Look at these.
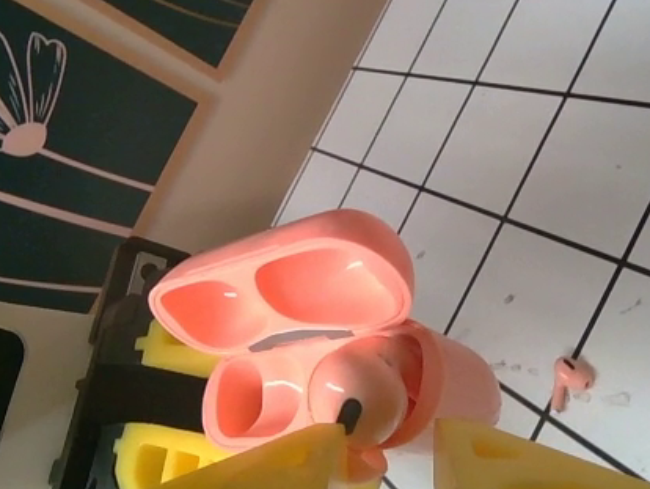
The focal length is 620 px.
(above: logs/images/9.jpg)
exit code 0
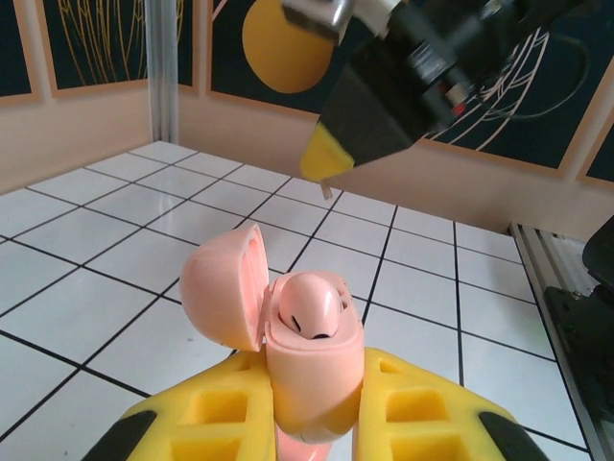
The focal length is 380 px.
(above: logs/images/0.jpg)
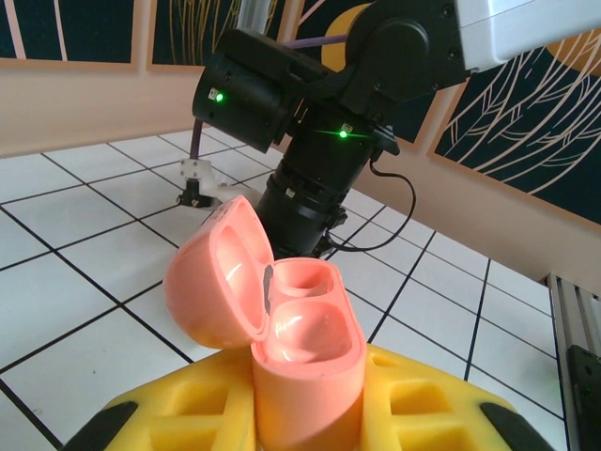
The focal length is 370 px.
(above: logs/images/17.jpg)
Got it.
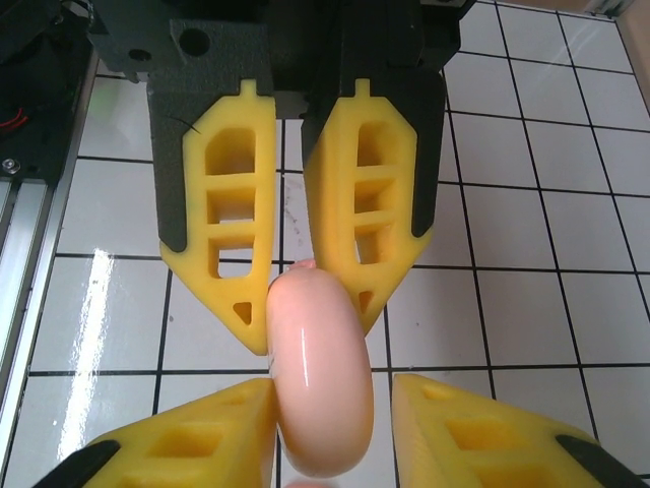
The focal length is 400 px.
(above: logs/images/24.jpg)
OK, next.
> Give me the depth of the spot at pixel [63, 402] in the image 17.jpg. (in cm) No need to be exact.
25
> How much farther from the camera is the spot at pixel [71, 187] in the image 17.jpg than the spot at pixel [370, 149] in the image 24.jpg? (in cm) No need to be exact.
36
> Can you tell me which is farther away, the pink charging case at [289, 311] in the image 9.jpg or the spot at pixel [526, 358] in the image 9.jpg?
spot at pixel [526, 358] in the image 9.jpg
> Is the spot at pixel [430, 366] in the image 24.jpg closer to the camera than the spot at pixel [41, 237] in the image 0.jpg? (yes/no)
yes
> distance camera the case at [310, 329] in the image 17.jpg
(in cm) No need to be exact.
8
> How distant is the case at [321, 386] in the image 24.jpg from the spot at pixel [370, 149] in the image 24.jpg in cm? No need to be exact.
6
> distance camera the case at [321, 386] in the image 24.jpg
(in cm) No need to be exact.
8
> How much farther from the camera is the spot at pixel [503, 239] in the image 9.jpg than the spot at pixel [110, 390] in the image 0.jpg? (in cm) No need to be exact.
14
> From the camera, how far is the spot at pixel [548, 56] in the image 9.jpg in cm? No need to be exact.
46
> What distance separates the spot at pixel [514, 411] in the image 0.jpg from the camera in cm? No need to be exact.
33
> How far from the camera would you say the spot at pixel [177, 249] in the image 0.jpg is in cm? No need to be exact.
46
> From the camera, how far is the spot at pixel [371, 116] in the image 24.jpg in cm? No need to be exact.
9
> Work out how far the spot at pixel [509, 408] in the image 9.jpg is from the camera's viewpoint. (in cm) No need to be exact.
38
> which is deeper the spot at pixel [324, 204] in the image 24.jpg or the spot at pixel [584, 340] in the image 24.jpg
spot at pixel [584, 340] in the image 24.jpg
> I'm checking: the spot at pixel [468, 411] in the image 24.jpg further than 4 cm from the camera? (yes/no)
yes
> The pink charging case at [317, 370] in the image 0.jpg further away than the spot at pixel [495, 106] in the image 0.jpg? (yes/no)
no
